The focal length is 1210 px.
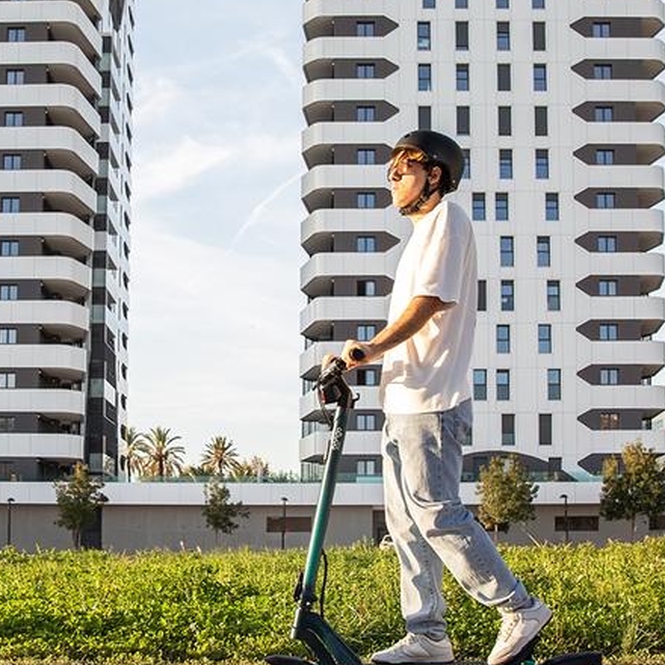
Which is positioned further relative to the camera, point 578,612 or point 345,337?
point 345,337

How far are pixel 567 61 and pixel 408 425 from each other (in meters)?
67.4

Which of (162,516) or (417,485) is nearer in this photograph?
(417,485)

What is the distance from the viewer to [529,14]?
70651mm

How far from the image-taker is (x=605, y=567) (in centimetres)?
1330

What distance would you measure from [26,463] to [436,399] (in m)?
60.0

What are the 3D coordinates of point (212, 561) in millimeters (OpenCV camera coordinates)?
(-1823, 3474, 18222)

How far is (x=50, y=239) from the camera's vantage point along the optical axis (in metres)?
67.1

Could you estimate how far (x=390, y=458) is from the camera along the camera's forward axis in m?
5.94

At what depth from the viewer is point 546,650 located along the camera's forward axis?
8.22 metres

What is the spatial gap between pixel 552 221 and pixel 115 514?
29.1 meters

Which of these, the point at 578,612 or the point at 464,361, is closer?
the point at 464,361

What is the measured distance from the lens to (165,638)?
8.33 m

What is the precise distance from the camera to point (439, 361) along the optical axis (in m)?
5.82

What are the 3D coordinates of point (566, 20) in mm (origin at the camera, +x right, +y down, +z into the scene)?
(13494, -18047, 70330)

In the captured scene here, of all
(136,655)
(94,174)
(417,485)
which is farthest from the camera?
(94,174)

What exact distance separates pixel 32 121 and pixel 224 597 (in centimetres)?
6146

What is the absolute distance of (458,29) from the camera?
70.4m

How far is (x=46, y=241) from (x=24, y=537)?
653 inches

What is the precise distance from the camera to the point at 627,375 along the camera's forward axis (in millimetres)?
66665

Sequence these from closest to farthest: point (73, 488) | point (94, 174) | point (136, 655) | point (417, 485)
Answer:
point (417, 485) → point (136, 655) → point (73, 488) → point (94, 174)

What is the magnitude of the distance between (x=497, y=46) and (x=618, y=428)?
2310 cm

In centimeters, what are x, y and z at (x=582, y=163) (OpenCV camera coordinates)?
(1416, -954, 6884)
